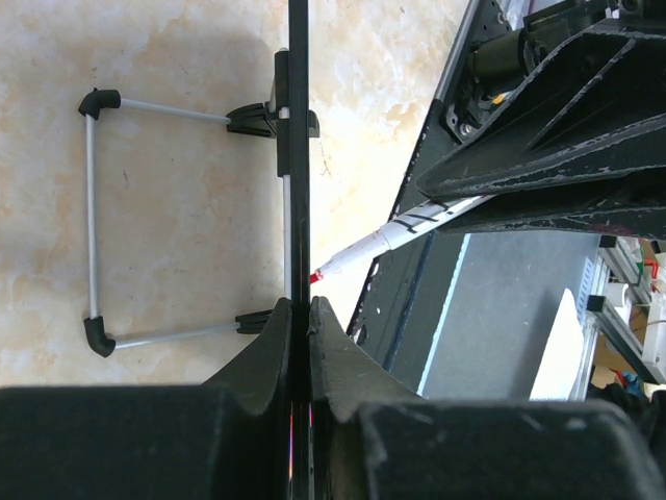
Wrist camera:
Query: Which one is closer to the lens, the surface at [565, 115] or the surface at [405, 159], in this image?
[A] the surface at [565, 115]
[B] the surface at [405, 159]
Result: [A]
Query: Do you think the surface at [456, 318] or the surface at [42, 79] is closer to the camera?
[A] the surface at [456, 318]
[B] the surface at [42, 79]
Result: [B]
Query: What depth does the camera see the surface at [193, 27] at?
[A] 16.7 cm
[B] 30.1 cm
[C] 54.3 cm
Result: [B]
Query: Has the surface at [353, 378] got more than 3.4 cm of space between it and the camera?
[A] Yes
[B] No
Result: [A]
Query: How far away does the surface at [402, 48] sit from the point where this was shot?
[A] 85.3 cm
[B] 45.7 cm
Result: [B]
